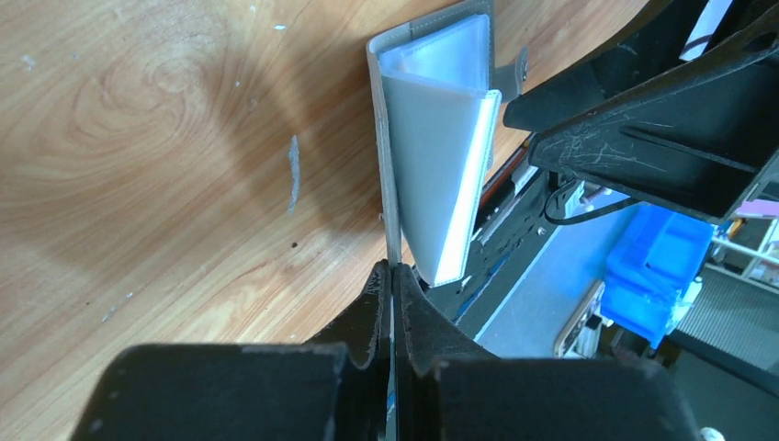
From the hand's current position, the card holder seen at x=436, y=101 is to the right.
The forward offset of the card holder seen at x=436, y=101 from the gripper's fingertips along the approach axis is 4.4cm.
